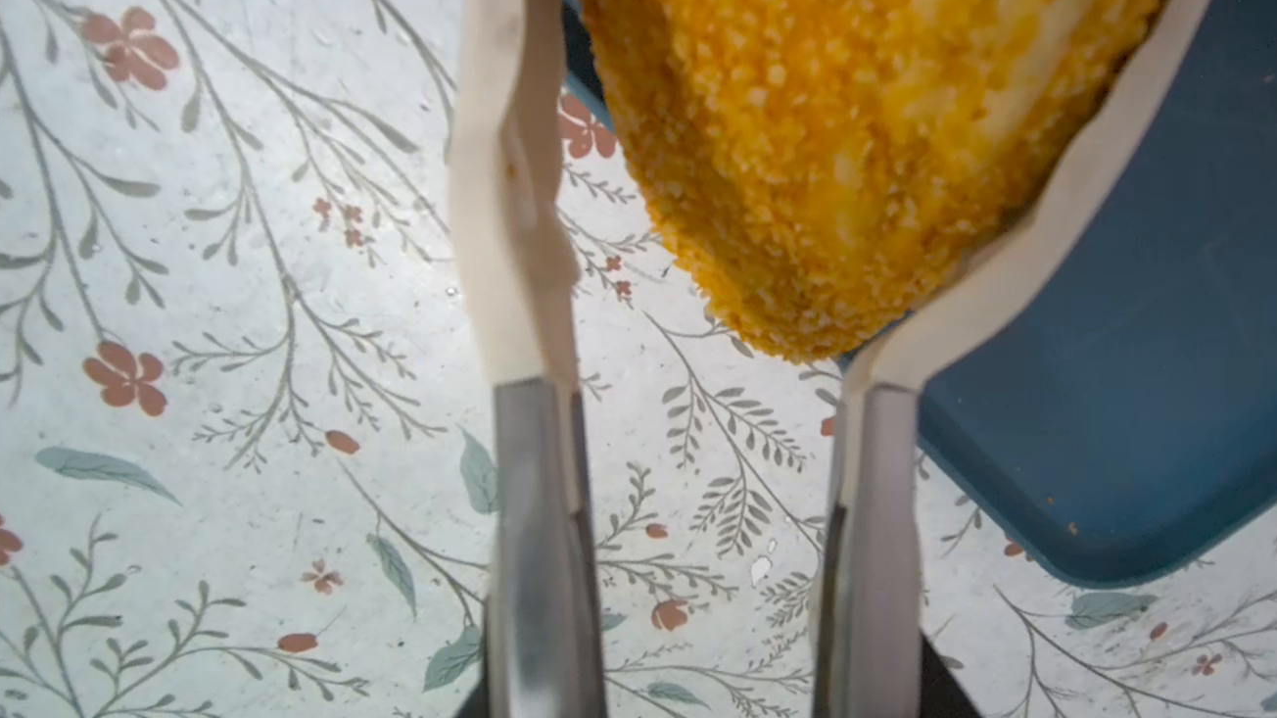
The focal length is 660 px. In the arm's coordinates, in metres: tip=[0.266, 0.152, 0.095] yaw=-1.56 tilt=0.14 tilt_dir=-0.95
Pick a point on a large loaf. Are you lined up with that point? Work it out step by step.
Large loaf: at (855, 4)
Going straight down, the gripper lands at: (676, 354)
Offset right in the image ≈ 0.017 m
Offset up in the image ≈ 0.081 m
Image right, in the arm's axes = (cos(yaw), sin(yaw)) = (cos(-1.56), sin(-1.56)) = (0.011, -1.000)
Image up, in the arm's axes = (-sin(yaw), cos(yaw)) = (1.000, 0.011)
Move = offset right × image right + offset up × image up = 0.017 × (0.011, -1.000) + 0.081 × (1.000, 0.011) = (0.081, -0.016) m
New position = tip + move = (0.266, 0.152) + (0.081, -0.016) = (0.347, 0.136) m
Length of the move = √(0.081² + (-0.016)²) = 0.083 m
Lined up (within 0.02 m)? 0.083 ≥ 0.02, so no
